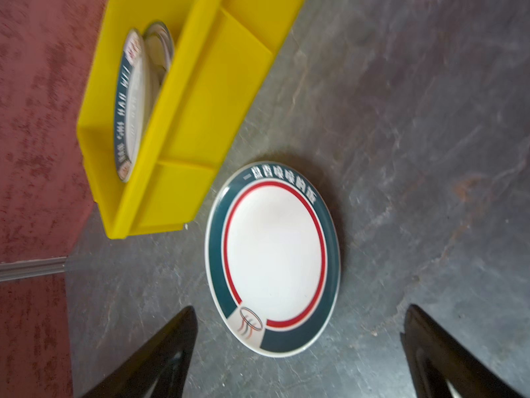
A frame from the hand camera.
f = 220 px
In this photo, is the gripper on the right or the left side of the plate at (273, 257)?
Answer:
right
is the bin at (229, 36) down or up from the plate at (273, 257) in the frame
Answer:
up
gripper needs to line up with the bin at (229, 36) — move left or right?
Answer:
left
